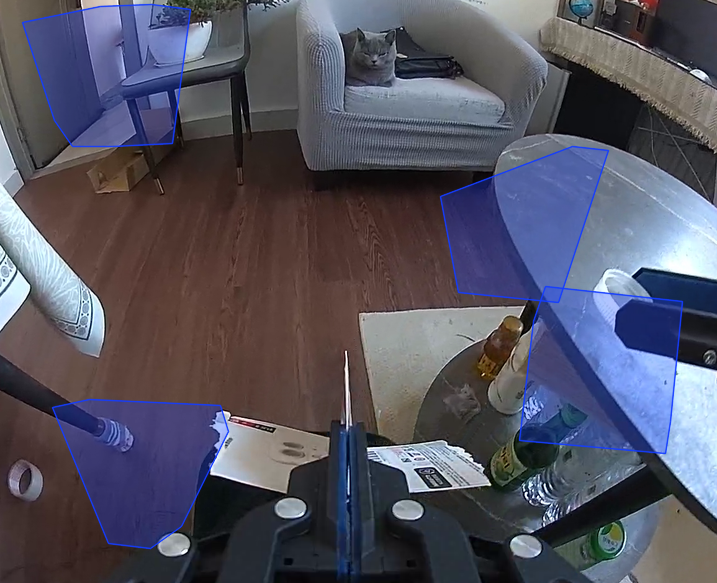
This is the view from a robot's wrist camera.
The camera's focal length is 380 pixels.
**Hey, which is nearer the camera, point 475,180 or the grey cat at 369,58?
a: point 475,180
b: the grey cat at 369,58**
b

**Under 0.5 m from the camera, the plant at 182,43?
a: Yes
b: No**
b

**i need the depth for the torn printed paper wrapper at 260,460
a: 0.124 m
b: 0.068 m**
a

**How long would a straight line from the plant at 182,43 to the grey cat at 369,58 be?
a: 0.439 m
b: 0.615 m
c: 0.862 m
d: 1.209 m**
b

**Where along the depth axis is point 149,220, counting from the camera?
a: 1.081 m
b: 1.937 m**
a

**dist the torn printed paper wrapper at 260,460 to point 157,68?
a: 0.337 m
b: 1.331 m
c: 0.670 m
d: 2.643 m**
b

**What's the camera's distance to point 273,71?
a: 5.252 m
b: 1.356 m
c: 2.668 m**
b

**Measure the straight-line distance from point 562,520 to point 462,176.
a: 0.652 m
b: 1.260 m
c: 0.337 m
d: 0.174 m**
b

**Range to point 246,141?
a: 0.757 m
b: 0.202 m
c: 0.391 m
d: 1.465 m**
d

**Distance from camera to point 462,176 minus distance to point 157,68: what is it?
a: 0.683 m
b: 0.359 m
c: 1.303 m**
b

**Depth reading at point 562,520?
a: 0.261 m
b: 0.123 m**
a

